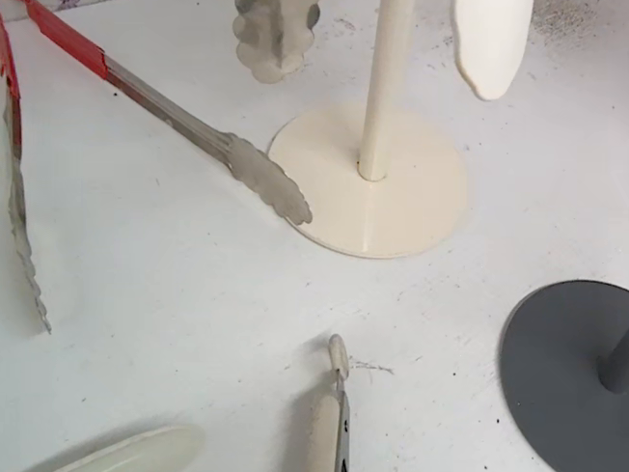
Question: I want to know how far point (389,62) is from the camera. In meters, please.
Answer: It's about 0.377 m away.

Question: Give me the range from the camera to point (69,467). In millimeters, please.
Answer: Roughly 305 mm.

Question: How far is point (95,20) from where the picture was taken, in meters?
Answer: The depth is 0.543 m.

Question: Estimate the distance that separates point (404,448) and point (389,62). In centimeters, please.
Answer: Around 20.2 cm, point to point.

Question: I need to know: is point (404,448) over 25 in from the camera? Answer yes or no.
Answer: No

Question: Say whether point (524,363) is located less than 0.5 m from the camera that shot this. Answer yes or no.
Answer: Yes

